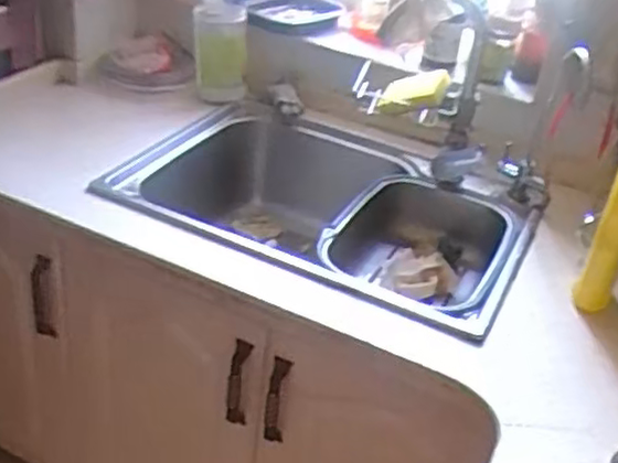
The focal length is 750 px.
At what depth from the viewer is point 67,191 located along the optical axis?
113.3 centimetres

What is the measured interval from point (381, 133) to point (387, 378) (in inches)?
22.19

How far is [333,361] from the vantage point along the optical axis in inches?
39.23

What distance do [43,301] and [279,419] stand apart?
446mm

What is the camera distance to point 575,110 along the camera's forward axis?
3.785 feet

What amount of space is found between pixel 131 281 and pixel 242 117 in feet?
1.230

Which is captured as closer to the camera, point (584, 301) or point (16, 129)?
point (584, 301)

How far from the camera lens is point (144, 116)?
1344 mm

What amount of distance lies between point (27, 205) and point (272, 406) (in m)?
0.459

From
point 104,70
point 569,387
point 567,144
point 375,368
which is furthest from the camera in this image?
point 104,70

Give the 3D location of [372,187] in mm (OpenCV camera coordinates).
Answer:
(101, -70, 1204)

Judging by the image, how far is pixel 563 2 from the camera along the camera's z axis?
120.3 cm

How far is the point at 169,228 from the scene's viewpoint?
42.74 inches

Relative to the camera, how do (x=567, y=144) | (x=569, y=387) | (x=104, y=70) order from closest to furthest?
1. (x=569, y=387)
2. (x=567, y=144)
3. (x=104, y=70)

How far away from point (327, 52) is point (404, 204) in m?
0.329

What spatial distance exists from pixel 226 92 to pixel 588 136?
631 mm

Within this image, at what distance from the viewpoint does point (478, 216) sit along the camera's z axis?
1.232 meters

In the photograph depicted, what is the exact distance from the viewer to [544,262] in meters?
1.113

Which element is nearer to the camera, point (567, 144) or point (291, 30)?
point (567, 144)

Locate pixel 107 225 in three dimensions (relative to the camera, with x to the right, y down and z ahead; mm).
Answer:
(-288, -9, 1073)

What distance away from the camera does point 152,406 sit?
1.276 meters

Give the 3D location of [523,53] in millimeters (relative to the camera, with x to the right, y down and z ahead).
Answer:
(380, -316, 1335)

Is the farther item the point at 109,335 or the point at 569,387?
the point at 109,335
